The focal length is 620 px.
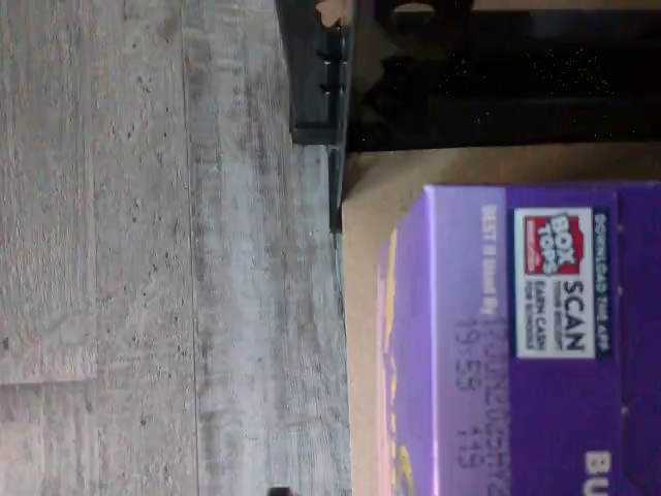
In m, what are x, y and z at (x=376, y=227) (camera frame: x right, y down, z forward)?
(0.018, -0.015, 0.305)

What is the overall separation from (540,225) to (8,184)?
0.359 m

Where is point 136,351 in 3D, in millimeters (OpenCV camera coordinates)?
(-120, 55, 370)

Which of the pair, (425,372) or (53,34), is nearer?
(425,372)

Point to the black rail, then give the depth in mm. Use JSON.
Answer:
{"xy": [317, 84], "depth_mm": 287}

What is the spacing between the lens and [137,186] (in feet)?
1.238

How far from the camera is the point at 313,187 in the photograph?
1.252 ft

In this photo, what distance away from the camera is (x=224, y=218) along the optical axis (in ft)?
1.239

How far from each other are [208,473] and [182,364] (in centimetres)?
6.5

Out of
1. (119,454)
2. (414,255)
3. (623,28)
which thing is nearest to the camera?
(414,255)

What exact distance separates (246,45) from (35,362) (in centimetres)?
22.7

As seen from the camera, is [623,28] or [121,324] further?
[121,324]

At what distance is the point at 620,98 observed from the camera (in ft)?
0.826

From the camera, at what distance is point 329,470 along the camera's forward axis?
1.213 ft

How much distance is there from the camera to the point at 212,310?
37.4cm

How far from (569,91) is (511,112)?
0.023 m

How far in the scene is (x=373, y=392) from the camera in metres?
0.299

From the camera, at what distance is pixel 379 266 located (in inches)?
11.25
